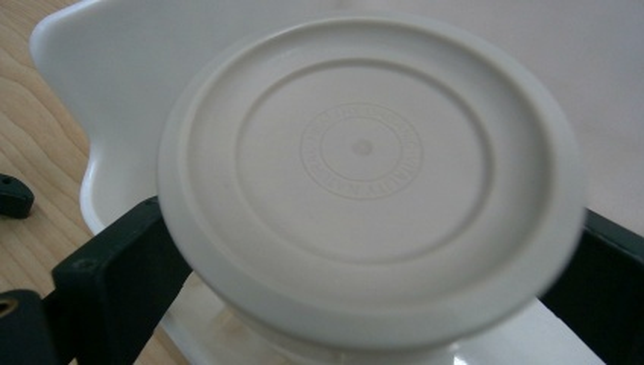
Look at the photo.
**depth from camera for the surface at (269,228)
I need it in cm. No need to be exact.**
7 centimeters.

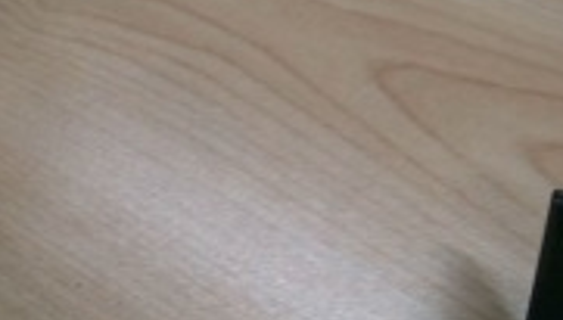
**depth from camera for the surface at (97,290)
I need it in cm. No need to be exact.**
10 centimeters.

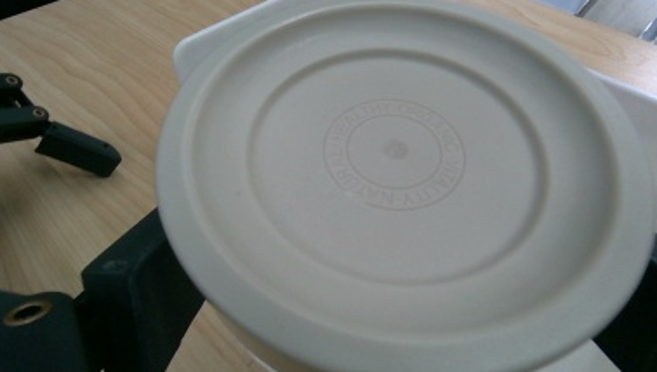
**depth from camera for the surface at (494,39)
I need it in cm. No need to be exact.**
9 centimeters.

